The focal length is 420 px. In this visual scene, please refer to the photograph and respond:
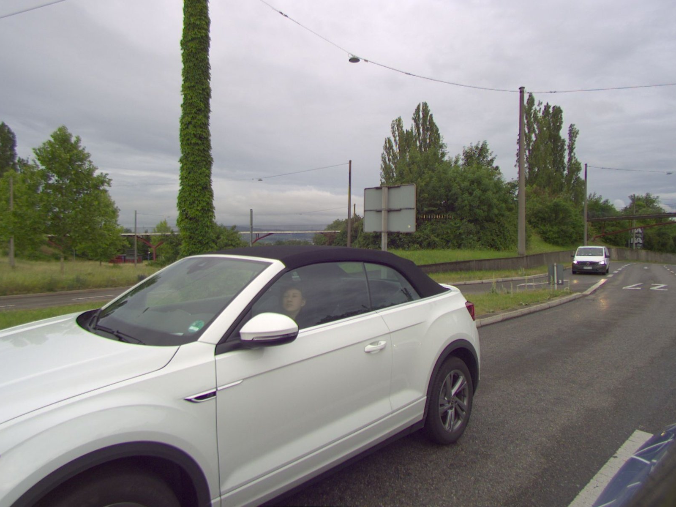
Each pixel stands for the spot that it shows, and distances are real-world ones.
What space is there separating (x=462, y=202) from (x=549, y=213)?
19.5 m

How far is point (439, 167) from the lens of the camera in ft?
116

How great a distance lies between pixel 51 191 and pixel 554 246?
142ft

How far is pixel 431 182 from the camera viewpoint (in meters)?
33.5

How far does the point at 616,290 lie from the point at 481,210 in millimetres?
15976

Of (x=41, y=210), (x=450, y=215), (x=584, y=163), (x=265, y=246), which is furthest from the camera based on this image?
(x=584, y=163)

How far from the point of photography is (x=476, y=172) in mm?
33888

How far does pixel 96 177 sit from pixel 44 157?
130 inches

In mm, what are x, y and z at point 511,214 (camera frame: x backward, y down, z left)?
(-34695, -3016, -13868)

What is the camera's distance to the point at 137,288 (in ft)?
9.99

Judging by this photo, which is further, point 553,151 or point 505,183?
point 553,151

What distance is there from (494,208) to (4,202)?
172 ft

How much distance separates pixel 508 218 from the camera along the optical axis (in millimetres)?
34448

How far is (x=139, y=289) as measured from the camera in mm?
3003

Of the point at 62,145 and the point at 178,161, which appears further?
the point at 62,145

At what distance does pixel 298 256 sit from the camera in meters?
2.54

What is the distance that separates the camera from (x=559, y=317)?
10.1 metres

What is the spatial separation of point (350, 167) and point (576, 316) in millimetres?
34182

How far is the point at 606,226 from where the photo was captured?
68.2 m

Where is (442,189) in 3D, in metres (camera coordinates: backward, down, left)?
(-33.55, -4.86, -8.10)

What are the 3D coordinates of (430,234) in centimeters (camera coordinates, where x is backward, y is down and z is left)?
(-3320, -145, -714)

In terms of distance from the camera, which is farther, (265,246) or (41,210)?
(41,210)

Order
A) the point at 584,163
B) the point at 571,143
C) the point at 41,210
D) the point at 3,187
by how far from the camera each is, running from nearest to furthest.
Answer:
the point at 41,210 < the point at 3,187 < the point at 584,163 < the point at 571,143
